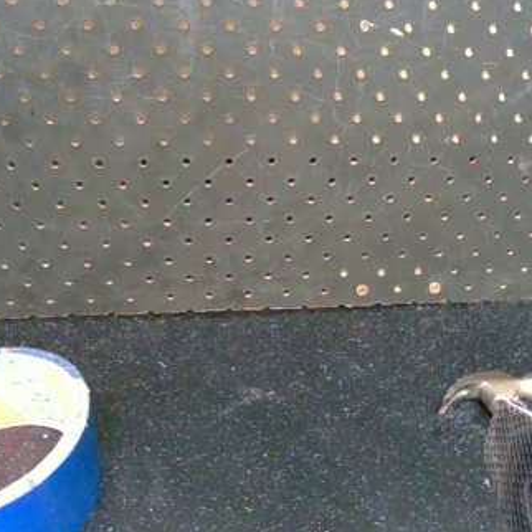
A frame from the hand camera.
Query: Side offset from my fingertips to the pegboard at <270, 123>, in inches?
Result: right 0.5 inches
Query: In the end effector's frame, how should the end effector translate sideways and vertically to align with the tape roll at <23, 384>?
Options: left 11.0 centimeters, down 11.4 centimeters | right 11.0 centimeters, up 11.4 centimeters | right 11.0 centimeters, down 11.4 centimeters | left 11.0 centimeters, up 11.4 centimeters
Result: left 11.0 centimeters, down 11.4 centimeters
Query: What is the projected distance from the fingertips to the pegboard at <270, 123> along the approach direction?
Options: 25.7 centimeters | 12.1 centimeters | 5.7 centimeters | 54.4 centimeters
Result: 25.7 centimeters
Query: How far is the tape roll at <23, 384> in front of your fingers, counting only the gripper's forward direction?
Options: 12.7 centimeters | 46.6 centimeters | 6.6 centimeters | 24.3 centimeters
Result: 12.7 centimeters
